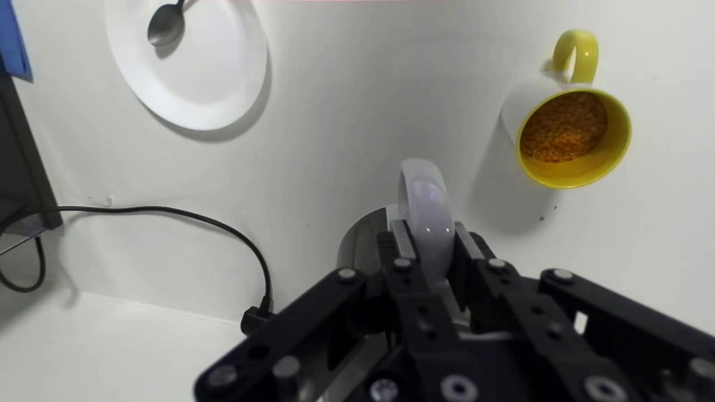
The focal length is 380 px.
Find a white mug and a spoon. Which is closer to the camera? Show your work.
White mug: at (423, 199), depth: about 16.2 cm
Spoon: at (165, 29), depth: about 40.9 cm
Depths: 16.2 < 40.9
Closer to the camera: white mug
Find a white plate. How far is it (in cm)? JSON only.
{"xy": [197, 82], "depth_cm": 43.9}
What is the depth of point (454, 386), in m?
0.073
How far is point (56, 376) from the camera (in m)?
0.517
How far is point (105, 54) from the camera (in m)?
0.451
